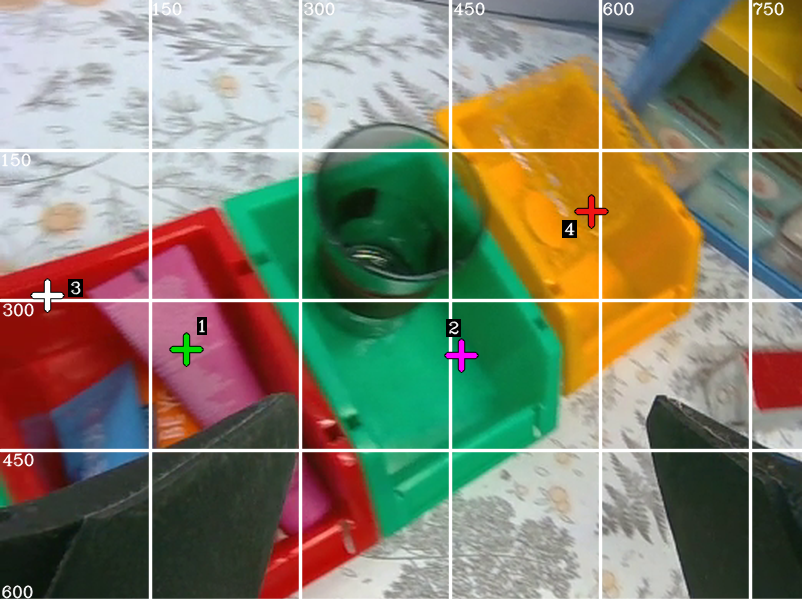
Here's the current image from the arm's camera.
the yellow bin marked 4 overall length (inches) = 7.1
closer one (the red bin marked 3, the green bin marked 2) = red bin
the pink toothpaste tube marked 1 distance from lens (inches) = 11.0
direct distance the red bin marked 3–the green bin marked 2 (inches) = 8.6
